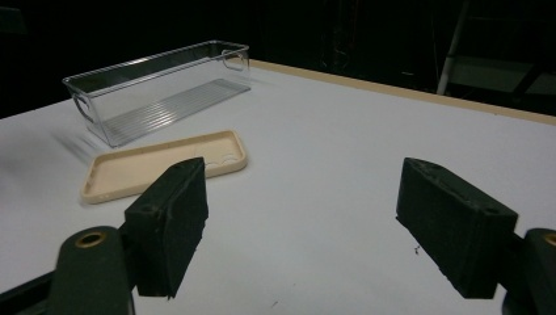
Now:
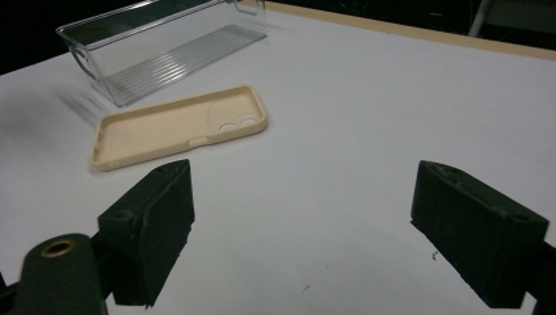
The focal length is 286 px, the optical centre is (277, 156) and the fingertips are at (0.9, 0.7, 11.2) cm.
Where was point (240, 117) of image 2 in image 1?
[223, 157]
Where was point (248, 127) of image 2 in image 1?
[229, 166]
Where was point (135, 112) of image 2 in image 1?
[127, 151]
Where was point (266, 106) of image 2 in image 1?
[246, 147]
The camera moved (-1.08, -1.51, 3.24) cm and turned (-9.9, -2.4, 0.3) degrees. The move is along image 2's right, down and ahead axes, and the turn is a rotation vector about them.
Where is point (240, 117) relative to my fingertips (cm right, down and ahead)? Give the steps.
In image 1: (223, 157)
Lens distortion: small
Corrected for the turn = (223, 157) rotated by (9.9, 2.4, -0.3) degrees = (235, 108)
Disparity in y = 108 - 117 = -9 px, too small to triangulate
Depth ~ 29.9 cm
Right of the camera = (x - centre x) * depth / focal length = (240 - 277) * 29.9 / 286 = -3.9 cm
Down from the camera = (y - centre y) * depth / focal length = (117 - 156) * 29.9 / 286 = -4.1 cm
From the fingertips = (right, down, depth) - fingertips = (-3.9, -4.1, 29.9) - (0.9, 0.7, 11.2) = (-4.8, -4.8, 18.7) cm
Between the fingers? no
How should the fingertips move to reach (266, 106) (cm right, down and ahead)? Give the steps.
In image 1: (246, 147)
Lens distortion: small
Corrected for the turn = (246, 147) rotated by (9.9, 2.4, -0.3) degrees = (257, 97)
Disparity in x = 257 - 266 = -9 px, too small to triangulate
Depth ~ 31.0 cm
Right of the camera = (x - centre x) * depth / focal length = (266 - 277) * 31.0 / 286 = -1.2 cm
Down from the camera = (y - centre y) * depth / focal length = (106 - 156) * 31.0 / 286 = -5.4 cm
From the fingertips = (right, down, depth) - fingertips = (-1.2, -5.4, 31.0) - (0.9, 0.7, 11.2) = (-2.1, -6.1, 19.8) cm
Between the fingers? no
